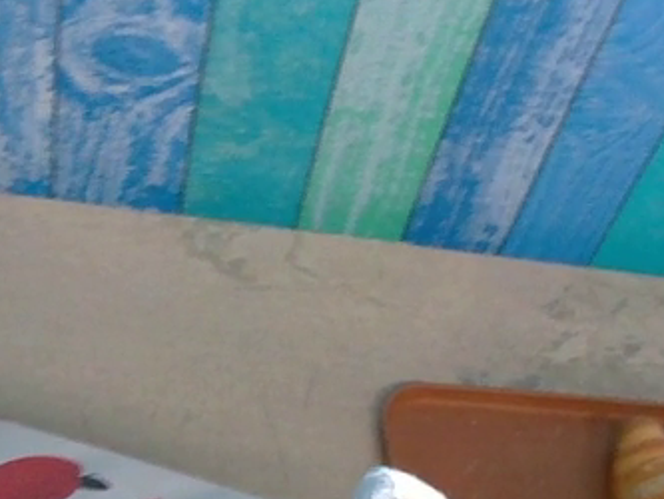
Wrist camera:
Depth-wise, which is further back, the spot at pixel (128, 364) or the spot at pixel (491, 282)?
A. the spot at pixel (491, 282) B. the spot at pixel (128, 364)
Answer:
A.
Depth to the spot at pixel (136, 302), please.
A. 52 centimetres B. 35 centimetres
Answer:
A.
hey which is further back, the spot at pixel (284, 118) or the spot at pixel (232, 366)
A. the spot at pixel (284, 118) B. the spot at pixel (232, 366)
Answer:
A.
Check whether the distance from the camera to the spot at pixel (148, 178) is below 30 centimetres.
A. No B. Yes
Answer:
A.
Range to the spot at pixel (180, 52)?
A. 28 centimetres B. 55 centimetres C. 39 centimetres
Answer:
B.
